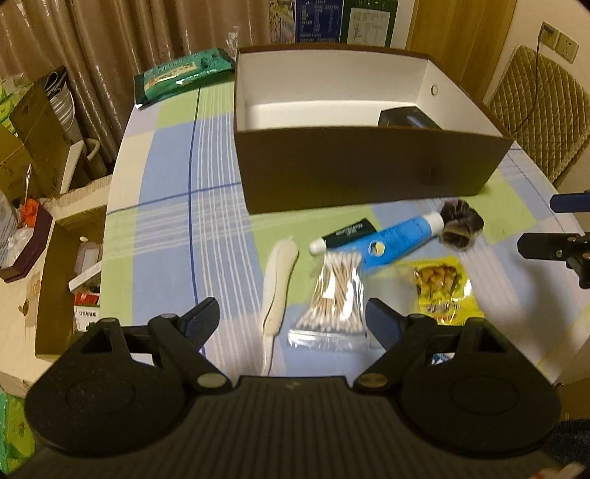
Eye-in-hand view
estimated depth of the spot at 87,212 = 0.48 metres
closer one (the spot at 228,267, the spot at 105,178) = The spot at 228,267
sensor-to-spot at 461,181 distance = 0.30 metres
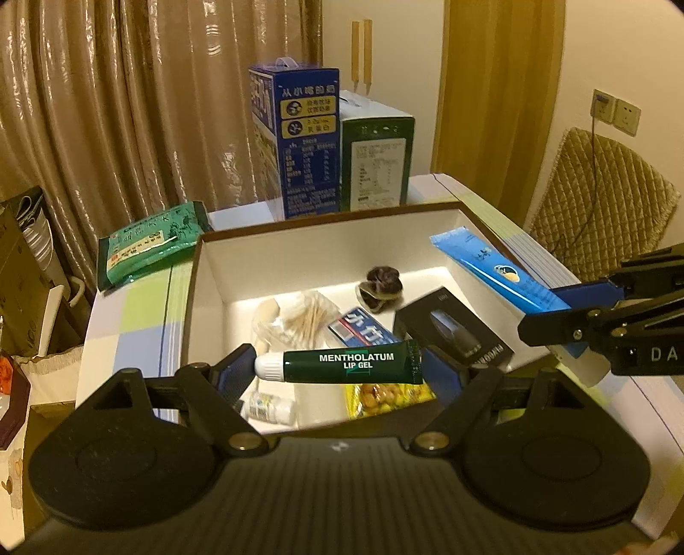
estimated depth of the spot at 190,98 = 1.05 metres
closer one (the spot at 72,199, the spot at 572,109) = The spot at 572,109
sensor-to-spot at 393,289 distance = 0.38 metres
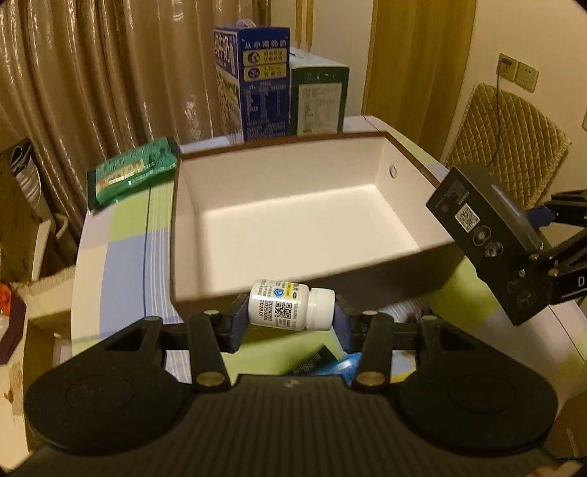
estimated depth of the spot at 269,196 = 0.44 metres
closer one (the spot at 465,137, the spot at 457,234) = The spot at 457,234
sensor-to-spot at 499,131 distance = 0.67 metres
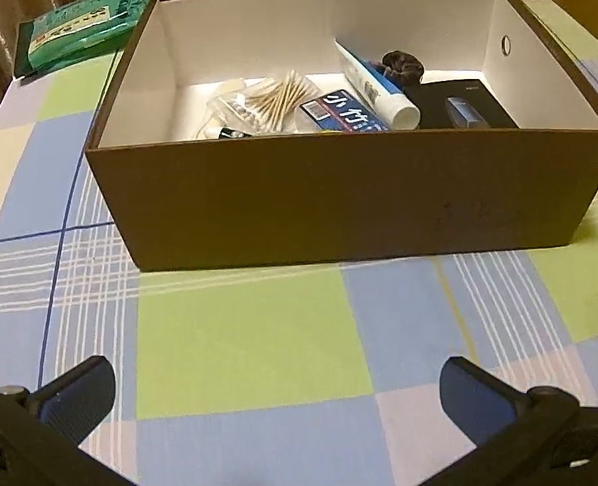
estimated depth of the spot at 75,71 = 0.53 metres
closer one (the spot at 339,478, the spot at 585,107) = The spot at 339,478
sensor-to-spot at 431,231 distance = 0.32 metres
